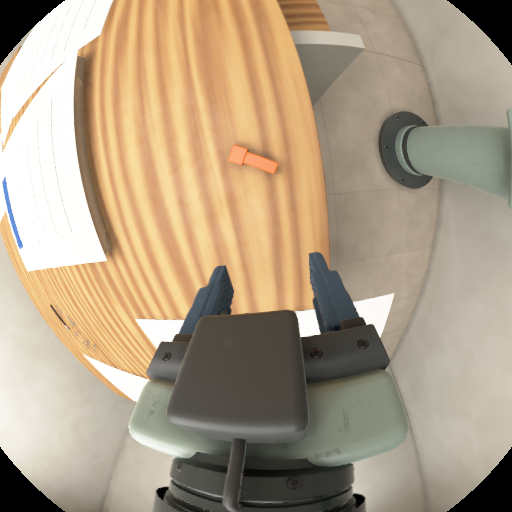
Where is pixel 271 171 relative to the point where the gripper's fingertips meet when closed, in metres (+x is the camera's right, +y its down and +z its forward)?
(0.011, -0.132, 0.092)

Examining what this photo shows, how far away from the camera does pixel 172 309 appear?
410mm

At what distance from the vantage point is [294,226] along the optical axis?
0.983 ft

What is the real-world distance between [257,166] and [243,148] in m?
0.032

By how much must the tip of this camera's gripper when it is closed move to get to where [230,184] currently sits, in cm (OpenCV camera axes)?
(-4.9, -12.2, 11.8)

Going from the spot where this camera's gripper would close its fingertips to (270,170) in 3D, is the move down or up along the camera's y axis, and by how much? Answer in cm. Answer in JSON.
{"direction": "up", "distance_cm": 13.3}

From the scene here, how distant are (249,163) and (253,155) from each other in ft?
0.042

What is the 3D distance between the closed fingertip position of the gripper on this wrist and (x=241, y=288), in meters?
0.216

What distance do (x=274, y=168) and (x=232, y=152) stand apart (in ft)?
0.205

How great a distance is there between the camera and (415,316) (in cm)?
131.7

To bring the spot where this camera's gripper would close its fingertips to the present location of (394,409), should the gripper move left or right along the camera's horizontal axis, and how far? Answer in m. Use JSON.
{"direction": "right", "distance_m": 0.029}

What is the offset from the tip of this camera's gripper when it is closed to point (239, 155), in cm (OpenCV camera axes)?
(-3.4, -15.3, 8.3)

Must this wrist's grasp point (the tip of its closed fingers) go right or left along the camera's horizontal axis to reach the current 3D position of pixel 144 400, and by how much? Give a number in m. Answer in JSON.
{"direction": "left", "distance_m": 0.052}

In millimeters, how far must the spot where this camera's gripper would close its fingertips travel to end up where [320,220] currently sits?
178

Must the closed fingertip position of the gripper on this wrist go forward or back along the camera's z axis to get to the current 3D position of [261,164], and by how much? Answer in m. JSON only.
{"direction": "forward", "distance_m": 0.089}

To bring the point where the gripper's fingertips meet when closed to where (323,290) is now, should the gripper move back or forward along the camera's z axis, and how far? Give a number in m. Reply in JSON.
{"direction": "back", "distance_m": 0.053}

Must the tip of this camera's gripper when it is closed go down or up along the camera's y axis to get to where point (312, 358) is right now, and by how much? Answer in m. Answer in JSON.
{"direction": "down", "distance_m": 0.021}

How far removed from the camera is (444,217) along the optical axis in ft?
2.836

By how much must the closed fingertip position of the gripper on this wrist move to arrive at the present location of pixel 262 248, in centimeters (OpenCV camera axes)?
(0.0, -2.7, 16.4)

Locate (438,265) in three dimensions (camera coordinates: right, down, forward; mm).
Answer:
(1387, 72, 994)
